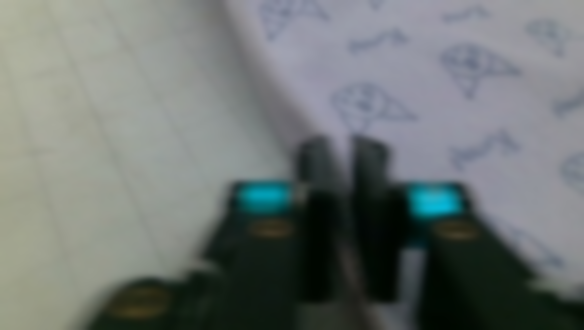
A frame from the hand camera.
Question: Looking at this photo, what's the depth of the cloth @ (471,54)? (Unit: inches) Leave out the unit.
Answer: 5.7

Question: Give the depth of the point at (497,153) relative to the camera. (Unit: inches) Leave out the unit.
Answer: 4.4

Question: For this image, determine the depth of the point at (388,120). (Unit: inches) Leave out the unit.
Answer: 4.5

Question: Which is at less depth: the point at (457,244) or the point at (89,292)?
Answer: point at (457,244)

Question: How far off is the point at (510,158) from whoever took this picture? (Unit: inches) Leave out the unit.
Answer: 4.3

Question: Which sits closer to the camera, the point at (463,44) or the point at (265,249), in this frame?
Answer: point at (265,249)

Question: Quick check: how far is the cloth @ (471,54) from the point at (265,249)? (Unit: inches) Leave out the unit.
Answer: 4.9

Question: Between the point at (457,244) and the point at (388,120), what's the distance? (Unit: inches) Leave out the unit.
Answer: 2.3

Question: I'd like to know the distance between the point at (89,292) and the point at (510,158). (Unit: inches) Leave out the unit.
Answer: 4.7

